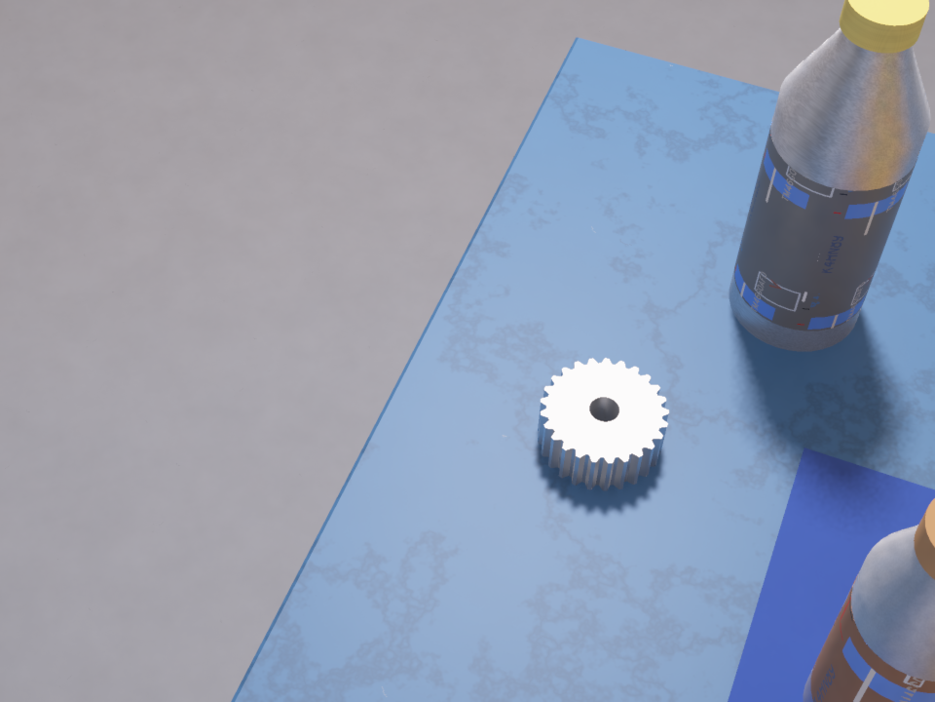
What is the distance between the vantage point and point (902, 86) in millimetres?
552

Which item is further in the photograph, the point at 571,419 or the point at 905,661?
the point at 571,419

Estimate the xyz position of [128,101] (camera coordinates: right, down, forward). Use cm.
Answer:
(-47.1, -34.5, 202.7)

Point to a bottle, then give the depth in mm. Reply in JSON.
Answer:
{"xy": [833, 178], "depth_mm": 573}

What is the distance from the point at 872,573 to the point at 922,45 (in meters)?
1.820

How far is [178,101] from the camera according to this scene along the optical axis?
6.657 ft

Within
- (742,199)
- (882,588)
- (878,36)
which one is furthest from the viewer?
(742,199)

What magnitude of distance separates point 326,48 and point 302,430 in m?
0.665

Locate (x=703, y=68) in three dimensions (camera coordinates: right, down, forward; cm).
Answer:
(33.9, -40.5, 209.5)

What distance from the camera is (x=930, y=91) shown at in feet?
6.814

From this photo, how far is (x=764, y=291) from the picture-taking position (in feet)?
2.099

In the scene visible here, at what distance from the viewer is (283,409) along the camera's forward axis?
1.716 meters

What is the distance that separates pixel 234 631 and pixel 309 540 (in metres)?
0.132

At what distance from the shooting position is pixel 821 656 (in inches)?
20.85

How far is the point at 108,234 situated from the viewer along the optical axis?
187.7 centimetres

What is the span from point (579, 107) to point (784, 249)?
0.584 feet

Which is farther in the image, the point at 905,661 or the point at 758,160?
the point at 758,160

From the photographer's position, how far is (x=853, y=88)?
0.552 m
